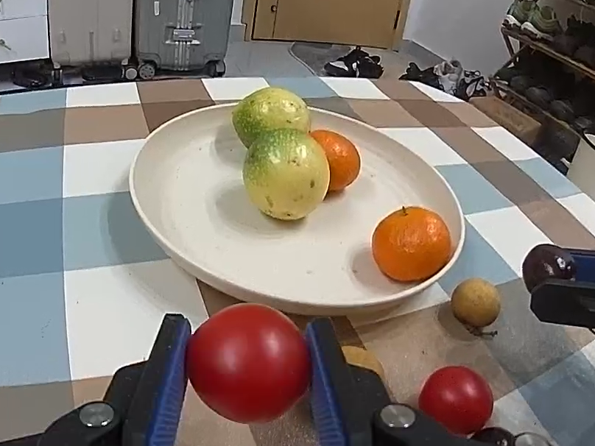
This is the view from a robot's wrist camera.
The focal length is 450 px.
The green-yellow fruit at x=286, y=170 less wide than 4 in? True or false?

true

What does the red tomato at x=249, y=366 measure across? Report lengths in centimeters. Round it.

It measures about 3 cm.

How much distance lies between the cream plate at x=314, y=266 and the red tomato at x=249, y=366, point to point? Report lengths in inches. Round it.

They're about 7 in apart.

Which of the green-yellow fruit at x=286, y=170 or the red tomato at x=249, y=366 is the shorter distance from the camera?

The red tomato is the nearer one.

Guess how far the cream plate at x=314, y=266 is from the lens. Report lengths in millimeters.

It's about 287 mm away.

